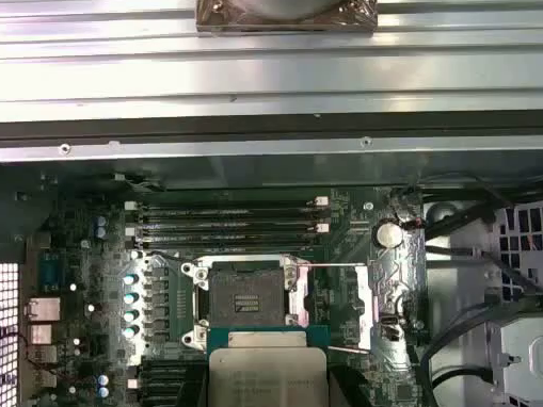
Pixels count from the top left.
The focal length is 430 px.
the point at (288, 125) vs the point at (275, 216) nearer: The point at (288, 125).
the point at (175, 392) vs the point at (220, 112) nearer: The point at (175, 392).
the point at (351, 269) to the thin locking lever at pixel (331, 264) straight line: 0.017 metres.
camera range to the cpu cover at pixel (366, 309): 0.336 metres.
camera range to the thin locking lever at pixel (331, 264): 0.338 metres.
